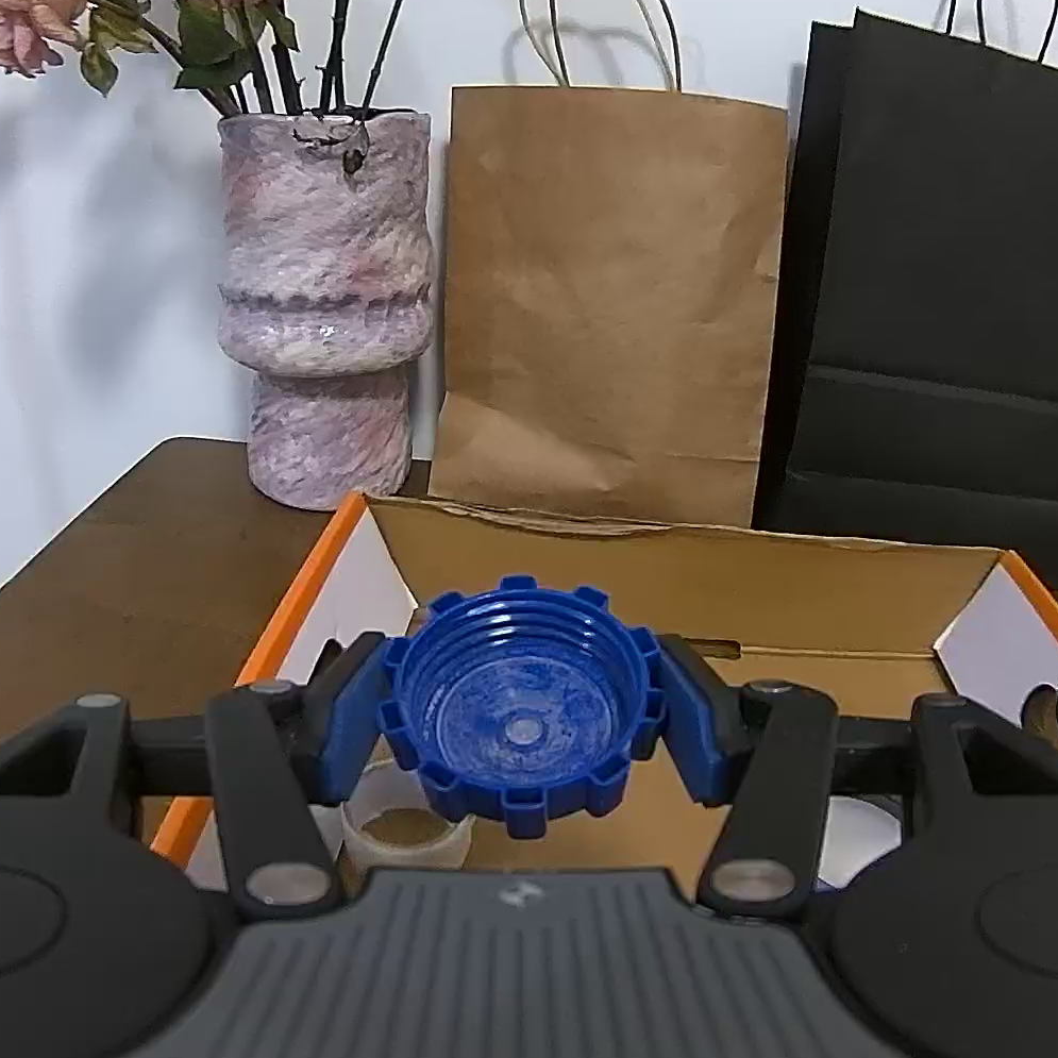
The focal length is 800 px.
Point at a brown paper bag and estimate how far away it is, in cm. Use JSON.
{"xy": [604, 301], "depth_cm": 46.2}
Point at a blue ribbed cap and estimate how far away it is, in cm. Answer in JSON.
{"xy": [521, 710], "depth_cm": 14.2}
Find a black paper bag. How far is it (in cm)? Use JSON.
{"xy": [987, 301], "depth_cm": 39.0}
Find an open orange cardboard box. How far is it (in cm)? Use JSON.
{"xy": [317, 588], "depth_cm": 29.8}
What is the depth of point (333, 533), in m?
0.324
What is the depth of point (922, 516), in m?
0.439
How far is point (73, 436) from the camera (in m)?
0.622
